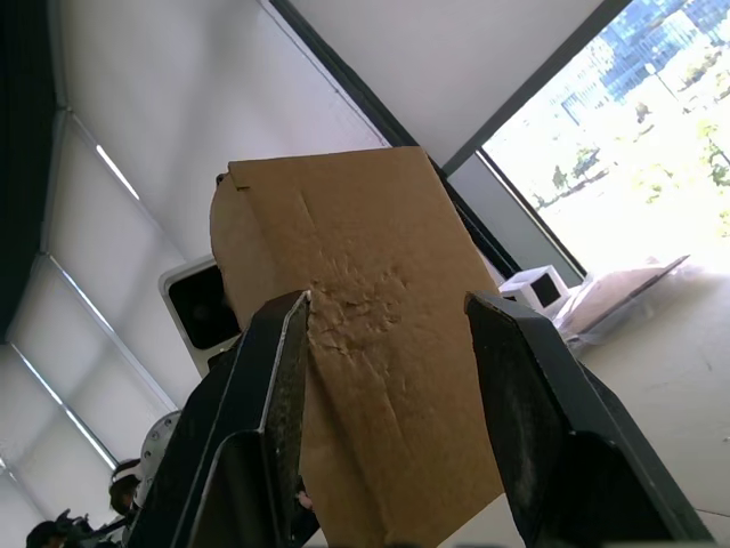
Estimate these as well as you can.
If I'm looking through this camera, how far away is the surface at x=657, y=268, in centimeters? 52.5 cm
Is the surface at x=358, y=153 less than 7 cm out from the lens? Nope
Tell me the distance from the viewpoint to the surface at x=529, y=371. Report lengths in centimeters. 6.8 cm
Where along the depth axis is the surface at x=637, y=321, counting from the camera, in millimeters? 502 mm
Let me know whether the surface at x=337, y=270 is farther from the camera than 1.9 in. Yep
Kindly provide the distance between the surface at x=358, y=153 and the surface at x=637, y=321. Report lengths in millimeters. 495 mm
